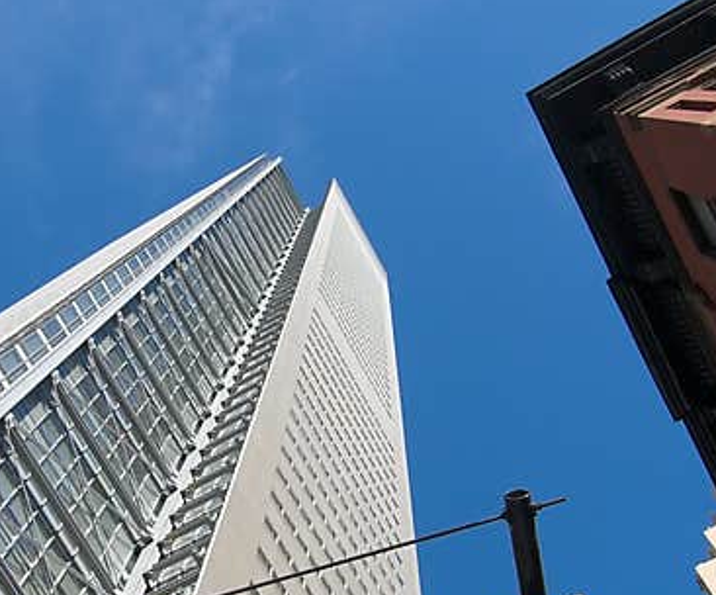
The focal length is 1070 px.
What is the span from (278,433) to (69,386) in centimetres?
1925

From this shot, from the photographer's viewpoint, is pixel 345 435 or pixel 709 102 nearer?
pixel 709 102

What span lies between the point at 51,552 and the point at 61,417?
6769 millimetres

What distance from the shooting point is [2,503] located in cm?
3292

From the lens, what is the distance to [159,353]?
59526 mm

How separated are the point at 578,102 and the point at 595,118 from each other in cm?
56

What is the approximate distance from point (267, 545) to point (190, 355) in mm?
21832

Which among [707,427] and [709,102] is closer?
[709,102]

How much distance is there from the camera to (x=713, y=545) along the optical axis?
63104 mm

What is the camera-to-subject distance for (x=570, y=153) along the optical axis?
27215 millimetres

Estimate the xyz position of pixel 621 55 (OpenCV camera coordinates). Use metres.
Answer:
(6.04, -5.50, 26.98)

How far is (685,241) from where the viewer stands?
2297cm

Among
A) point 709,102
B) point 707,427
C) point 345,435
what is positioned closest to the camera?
point 709,102

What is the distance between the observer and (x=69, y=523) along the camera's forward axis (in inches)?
1469

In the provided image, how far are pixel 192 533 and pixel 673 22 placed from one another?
27.4 m

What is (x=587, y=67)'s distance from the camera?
26877 millimetres

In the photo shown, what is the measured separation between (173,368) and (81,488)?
20858mm

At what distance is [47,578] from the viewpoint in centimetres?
3437

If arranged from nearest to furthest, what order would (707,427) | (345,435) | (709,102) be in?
(709,102) → (707,427) → (345,435)

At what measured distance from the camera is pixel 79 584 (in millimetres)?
36593

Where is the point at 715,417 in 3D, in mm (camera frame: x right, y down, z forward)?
(8137, 2858, 25470)

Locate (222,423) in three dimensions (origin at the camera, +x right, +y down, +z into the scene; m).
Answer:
(-8.06, 7.47, 62.43)
